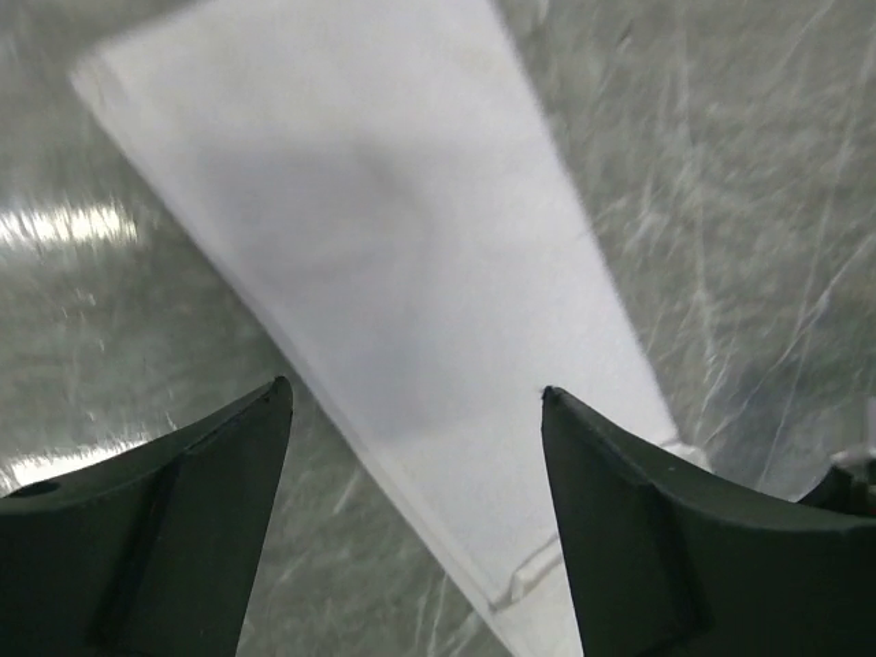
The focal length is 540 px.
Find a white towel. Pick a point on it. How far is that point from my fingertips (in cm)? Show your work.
Where the fingertips would meet: pixel (414, 395), depth ≈ 14.9 cm
White towel: pixel (351, 153), depth ≈ 25.1 cm
Ahead = object depth - fingertip depth = 25.1 - 14.9 = 10.2 cm
Right of the fingertips ≈ -3.4 cm
Down from the fingertips ≈ -10.1 cm
Distance = √(ahead² + right² + down²) = √(10.2² + (-3.4)² + (-10.1)²) = 14.8 cm
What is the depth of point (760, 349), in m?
0.420
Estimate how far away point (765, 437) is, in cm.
44.6
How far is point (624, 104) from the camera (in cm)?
31.5
